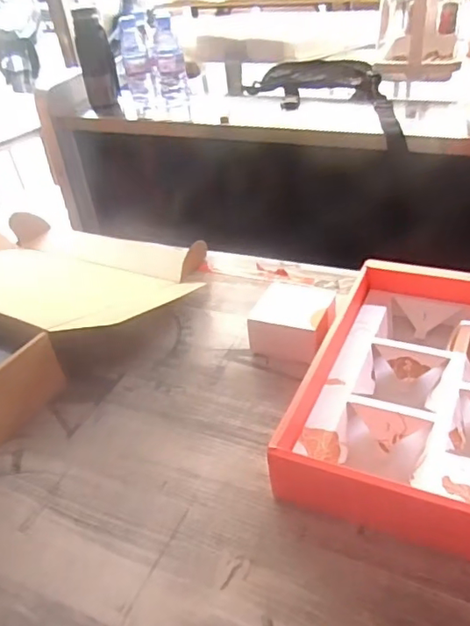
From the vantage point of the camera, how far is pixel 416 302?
68.0 centimetres

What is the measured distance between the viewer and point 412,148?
3.585 feet

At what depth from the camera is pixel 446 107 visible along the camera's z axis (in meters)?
1.25

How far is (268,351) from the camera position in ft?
2.21

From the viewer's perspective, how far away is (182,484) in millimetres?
542

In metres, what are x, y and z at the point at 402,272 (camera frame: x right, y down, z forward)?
(0.212, -0.051, 0.695)

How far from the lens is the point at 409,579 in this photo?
442 mm

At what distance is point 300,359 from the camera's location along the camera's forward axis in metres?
0.65

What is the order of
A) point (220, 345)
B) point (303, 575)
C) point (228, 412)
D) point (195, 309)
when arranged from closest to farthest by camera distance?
point (303, 575) < point (228, 412) < point (220, 345) < point (195, 309)

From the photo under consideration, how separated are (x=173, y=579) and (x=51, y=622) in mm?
103

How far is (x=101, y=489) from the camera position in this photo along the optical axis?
55.2cm

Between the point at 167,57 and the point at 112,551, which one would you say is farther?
the point at 167,57

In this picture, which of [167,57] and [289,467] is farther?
[167,57]

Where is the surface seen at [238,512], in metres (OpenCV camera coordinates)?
(0.004, 0.188, 0.509)

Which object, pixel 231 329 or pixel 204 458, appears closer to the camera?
pixel 204 458

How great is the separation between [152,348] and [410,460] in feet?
1.16

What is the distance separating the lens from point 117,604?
45.0cm

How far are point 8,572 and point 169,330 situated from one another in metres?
0.35

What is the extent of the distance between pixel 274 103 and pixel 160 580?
106.5cm

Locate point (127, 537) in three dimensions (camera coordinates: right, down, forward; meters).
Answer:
(-0.100, 0.208, 0.503)

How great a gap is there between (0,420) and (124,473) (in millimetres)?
156

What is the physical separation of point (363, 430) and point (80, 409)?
32.4cm

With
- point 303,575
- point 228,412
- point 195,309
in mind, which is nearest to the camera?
point 303,575
